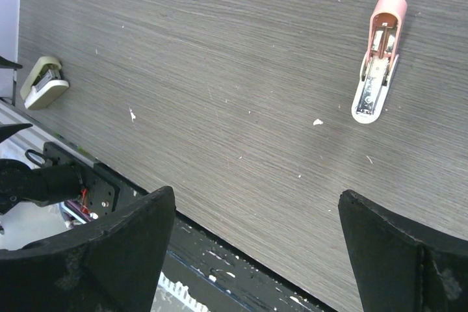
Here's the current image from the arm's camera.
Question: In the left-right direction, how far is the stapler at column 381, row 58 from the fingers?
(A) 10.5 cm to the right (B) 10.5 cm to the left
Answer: (A)

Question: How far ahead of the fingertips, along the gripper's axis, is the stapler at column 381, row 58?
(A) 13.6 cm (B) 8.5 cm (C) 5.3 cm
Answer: (A)

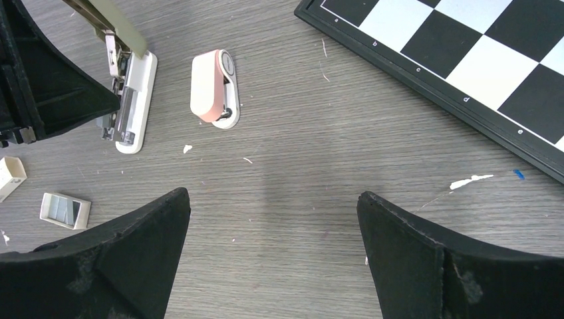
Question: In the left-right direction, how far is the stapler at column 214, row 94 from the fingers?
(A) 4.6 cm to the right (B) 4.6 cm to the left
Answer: (B)

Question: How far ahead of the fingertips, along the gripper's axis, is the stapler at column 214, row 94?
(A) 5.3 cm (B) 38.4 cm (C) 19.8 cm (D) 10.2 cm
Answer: (D)

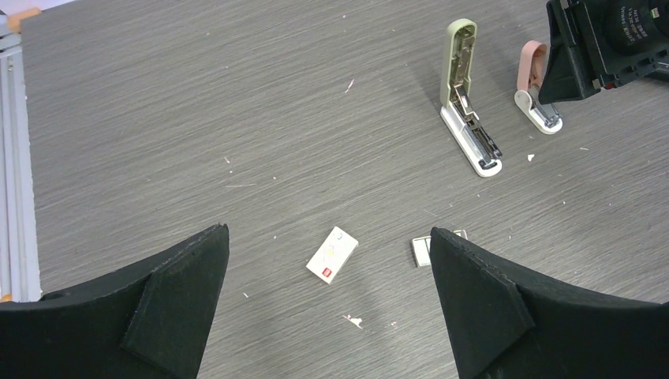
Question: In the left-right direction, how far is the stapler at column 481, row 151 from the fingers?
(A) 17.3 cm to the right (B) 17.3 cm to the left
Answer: (A)

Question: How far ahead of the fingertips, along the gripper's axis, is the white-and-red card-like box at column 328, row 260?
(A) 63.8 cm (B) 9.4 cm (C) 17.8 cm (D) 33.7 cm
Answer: (B)

